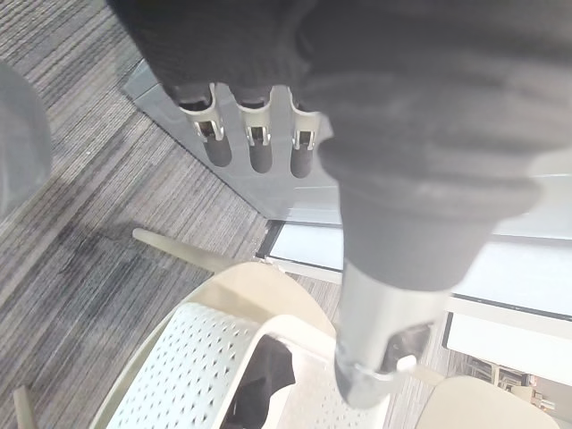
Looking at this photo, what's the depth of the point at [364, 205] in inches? Its depth is about 2.8in.
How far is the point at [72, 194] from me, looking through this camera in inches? Approximately 20.2in.
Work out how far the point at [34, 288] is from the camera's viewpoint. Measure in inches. Roughly 18.9in from the viewpoint.
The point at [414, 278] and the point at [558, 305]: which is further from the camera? The point at [558, 305], it's more distant.
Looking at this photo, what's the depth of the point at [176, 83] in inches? Approximately 3.1in.
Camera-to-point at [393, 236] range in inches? Roughly 2.8in from the viewpoint.
